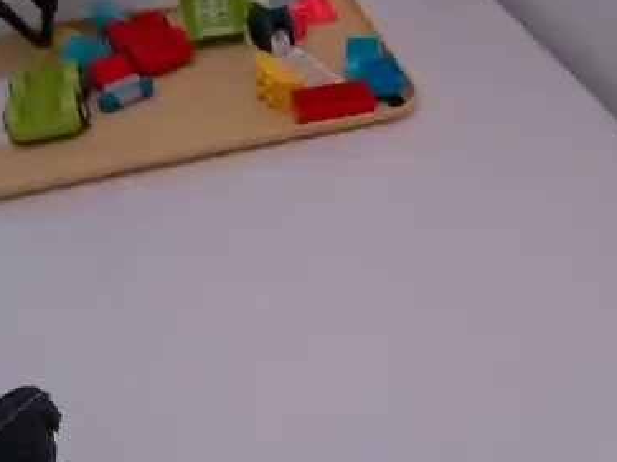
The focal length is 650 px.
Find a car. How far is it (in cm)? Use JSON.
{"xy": [48, 109], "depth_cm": 53.2}
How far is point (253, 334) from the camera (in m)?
0.389
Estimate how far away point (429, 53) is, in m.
0.638
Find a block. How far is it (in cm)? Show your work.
Location: (337, 101)
Endpoints: (292, 107), (373, 95)
Apparent size = √((373 - 292)² + (107 - 95)²) = 82 px
Real size ≈ 6.9 cm
Depth = focal length · real size / apparent size = 650 · 6.9 / 82 = 54.7 cm
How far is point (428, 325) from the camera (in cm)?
39.1
